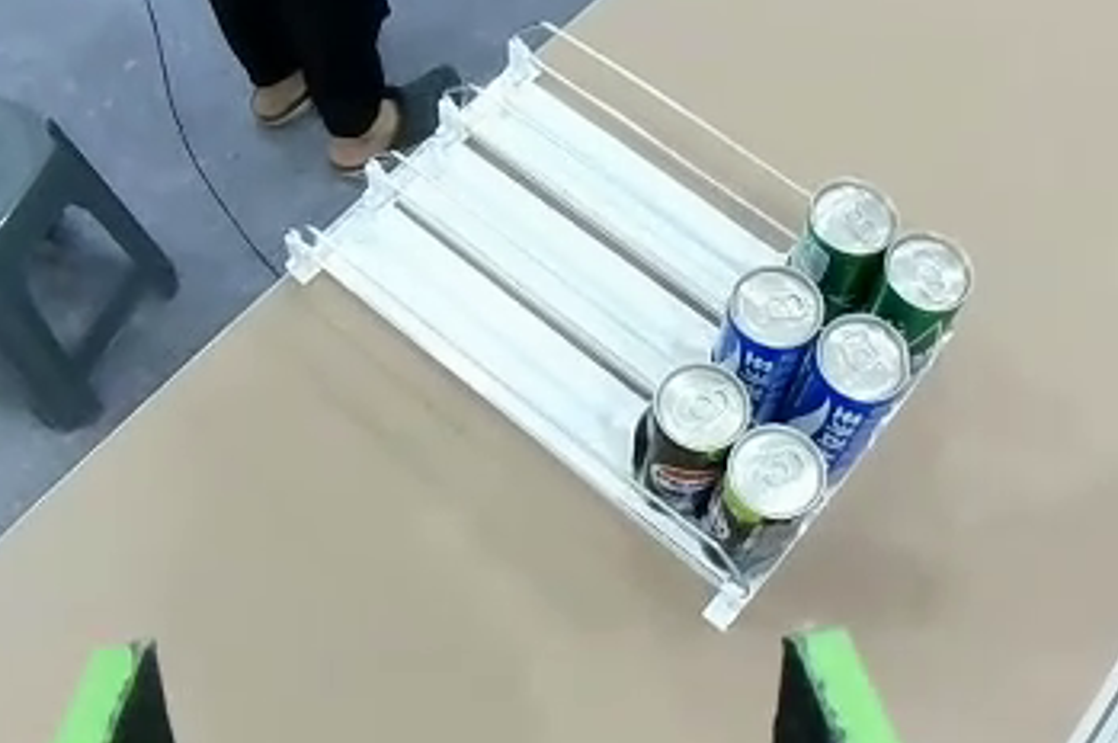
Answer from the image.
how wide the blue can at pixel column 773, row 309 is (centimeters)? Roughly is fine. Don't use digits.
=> Five centimetres
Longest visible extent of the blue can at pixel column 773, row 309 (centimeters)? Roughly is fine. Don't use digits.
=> Seven centimetres
